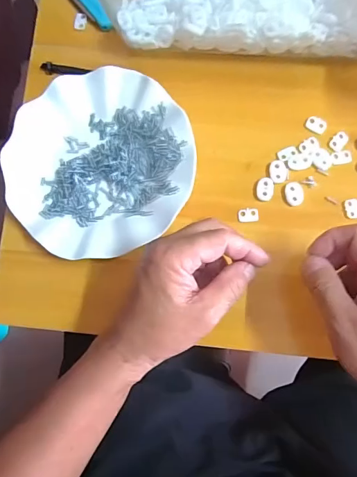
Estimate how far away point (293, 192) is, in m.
0.380
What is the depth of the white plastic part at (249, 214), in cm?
38.3
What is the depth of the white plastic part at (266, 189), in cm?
38.6
